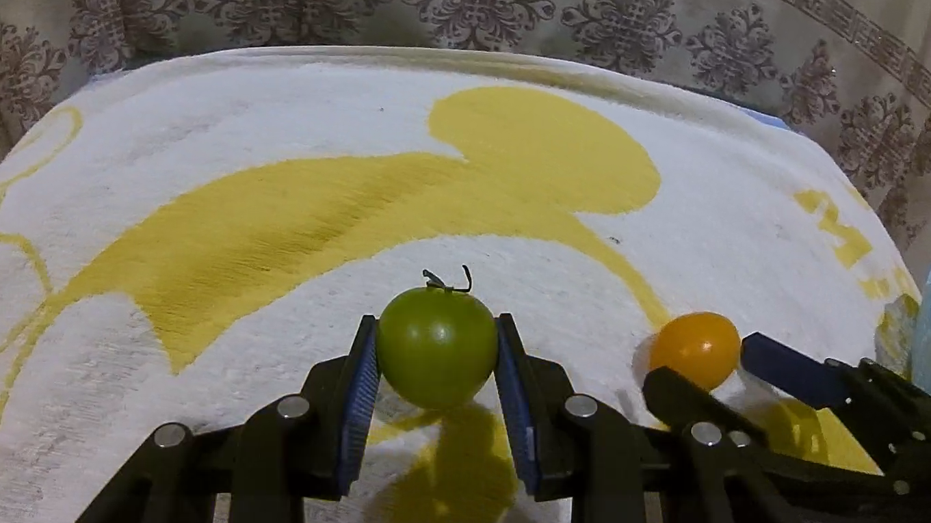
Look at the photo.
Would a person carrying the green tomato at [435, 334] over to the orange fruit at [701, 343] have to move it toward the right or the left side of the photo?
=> right
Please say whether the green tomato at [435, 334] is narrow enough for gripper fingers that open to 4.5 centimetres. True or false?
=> true
